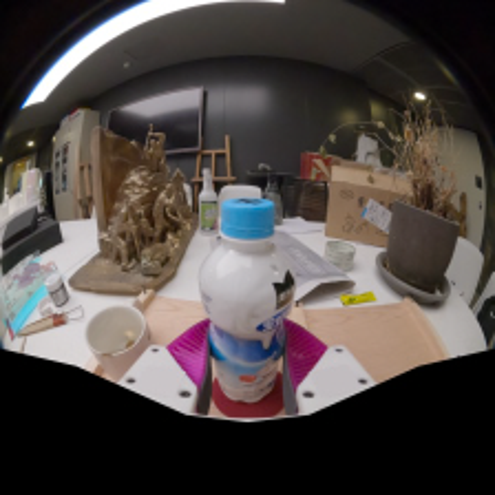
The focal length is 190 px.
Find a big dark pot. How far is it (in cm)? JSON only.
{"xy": [412, 235], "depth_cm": 29.7}
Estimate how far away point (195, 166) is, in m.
2.23
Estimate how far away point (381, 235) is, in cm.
59.9
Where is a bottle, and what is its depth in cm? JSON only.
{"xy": [246, 290], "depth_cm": 8.8}
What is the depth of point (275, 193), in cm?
76.0
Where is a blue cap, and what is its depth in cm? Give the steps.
Location: (244, 219)
Opposite edges: (222, 219), (272, 219)
Span in the image = 272 − 222 = 50 px
True span ≈ 2.5 cm
Depth = focal length × true span ÷ span in the image = 190 × 2.5 ÷ 50 = 9.5 cm
